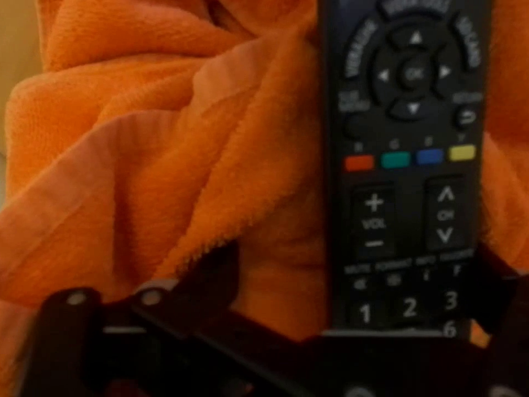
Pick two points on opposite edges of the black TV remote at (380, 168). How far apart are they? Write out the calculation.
Real size ≈ 4.8 cm
Edges: (326, 168), (480, 168)
Size in pixels = 480 - 326 = 154 px
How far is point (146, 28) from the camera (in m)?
0.164
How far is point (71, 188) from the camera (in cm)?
12.7
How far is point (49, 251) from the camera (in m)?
0.123
